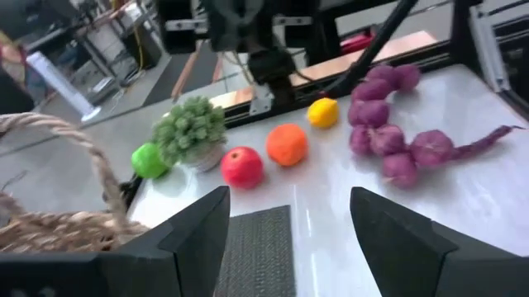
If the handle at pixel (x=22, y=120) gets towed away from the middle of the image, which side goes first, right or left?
left
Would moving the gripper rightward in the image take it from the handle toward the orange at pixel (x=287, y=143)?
yes
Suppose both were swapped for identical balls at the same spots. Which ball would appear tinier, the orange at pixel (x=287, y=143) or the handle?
the orange
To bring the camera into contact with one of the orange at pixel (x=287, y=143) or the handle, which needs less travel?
the handle
